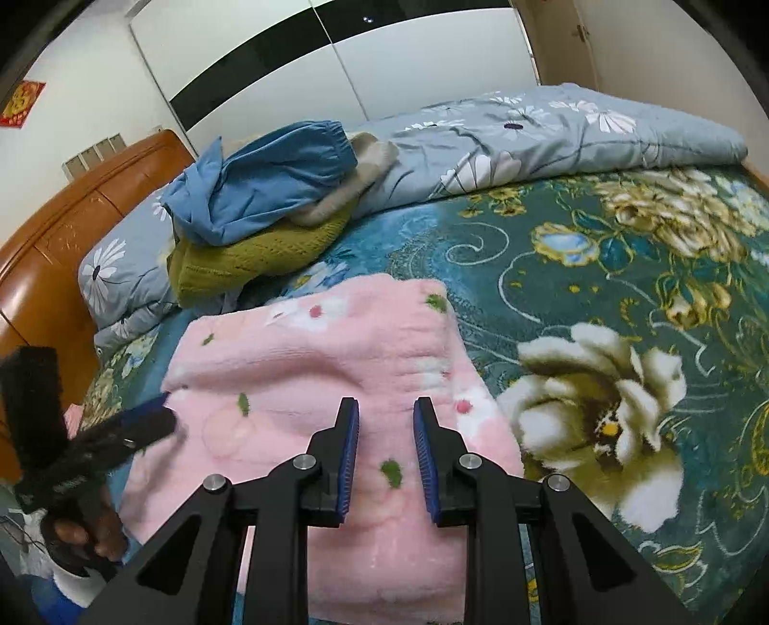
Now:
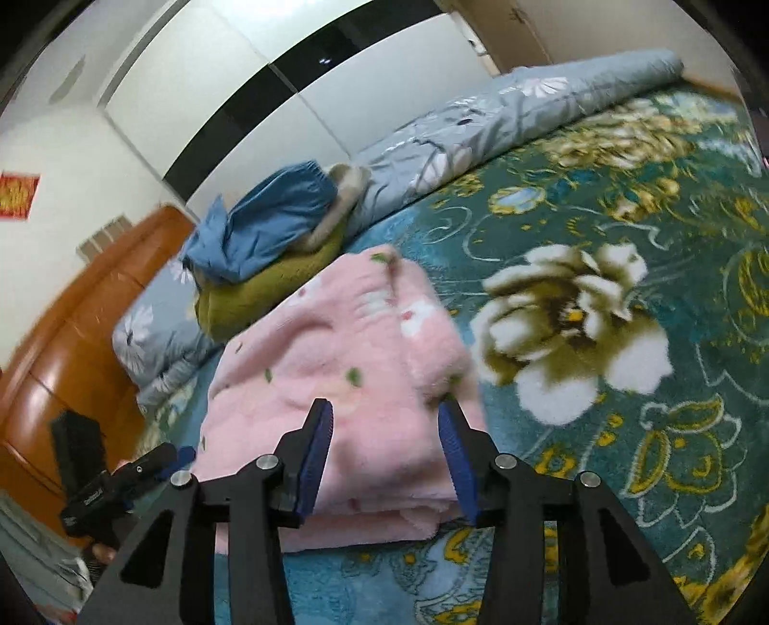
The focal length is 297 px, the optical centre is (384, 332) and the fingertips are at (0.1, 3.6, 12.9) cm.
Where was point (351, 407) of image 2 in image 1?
[383, 511]
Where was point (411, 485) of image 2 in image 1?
[430, 608]
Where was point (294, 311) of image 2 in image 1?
[302, 339]
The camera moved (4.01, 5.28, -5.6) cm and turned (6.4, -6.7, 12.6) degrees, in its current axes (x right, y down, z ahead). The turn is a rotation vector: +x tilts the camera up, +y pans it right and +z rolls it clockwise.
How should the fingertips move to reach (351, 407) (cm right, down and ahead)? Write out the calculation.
Match in image 1: (383, 511)
Lens distortion: too large to triangulate
Depth by eye ≈ 14.9 cm
Right of the camera = (x - centre x) × depth / focal length = (351 - 384) × 14.9 / 297 = -1.7 cm
Down from the camera = (y - centre y) × depth / focal length = (407 - 332) × 14.9 / 297 = 3.8 cm
Offset = (right, down, depth) - fingertips = (-1.7, 3.8, 14.9) - (0.1, 3.6, 12.9) = (-1.8, 0.2, 2.0) cm
Would closing now pinch that exact spot? no
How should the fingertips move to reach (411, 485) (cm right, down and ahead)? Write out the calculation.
Match in image 1: (430, 608)
Lens distortion: too large to triangulate
Depth by eye ≈ 12.2 cm
Right of the camera ≈ 1.2 cm
Down from the camera ≈ 6.9 cm
Offset = (right, down, depth) - fingertips = (1.2, 6.9, 12.2) - (0.1, 3.6, 12.9) = (1.1, 3.3, -0.7) cm
Would closing now pinch that exact spot? no
